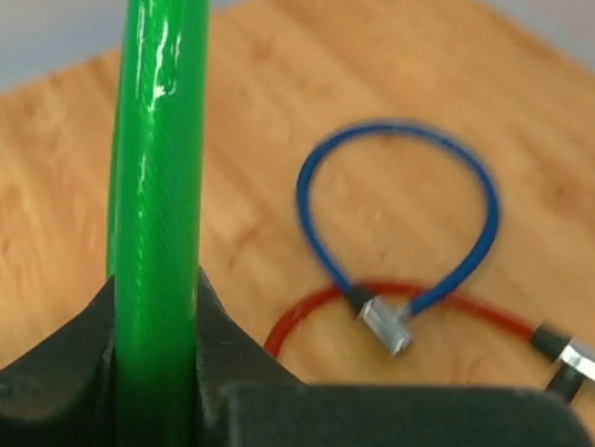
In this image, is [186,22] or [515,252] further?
[515,252]

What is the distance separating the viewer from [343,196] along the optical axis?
583mm

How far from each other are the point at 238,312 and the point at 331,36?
37.8 cm

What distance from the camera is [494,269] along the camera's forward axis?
1.785ft

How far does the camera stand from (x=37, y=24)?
26.65 inches

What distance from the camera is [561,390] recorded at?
1.527 ft

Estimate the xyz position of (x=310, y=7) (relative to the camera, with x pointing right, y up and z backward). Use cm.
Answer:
(1.4, 26.7, -76.2)

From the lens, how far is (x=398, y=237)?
1.829ft

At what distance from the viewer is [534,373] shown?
1.607 feet

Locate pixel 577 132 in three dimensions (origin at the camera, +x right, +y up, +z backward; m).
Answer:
(0.266, 0.090, -0.647)

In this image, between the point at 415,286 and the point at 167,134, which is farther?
the point at 415,286

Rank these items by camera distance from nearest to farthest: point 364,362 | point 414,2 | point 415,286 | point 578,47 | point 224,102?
point 364,362 → point 415,286 → point 224,102 → point 578,47 → point 414,2

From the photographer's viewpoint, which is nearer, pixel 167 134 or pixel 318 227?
pixel 167 134

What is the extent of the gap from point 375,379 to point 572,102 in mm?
377

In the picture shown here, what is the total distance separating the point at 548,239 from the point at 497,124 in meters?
0.139

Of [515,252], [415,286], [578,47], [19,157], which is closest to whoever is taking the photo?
[415,286]

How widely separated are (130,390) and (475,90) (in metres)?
0.653

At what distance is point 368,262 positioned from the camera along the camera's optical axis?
540 mm

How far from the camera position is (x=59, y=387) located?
7.2cm

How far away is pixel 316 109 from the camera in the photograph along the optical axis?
653 mm

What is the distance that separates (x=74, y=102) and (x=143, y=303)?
62.5cm

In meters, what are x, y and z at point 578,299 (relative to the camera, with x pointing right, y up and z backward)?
(0.217, -0.059, -0.532)

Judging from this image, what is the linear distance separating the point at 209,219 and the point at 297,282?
0.102m
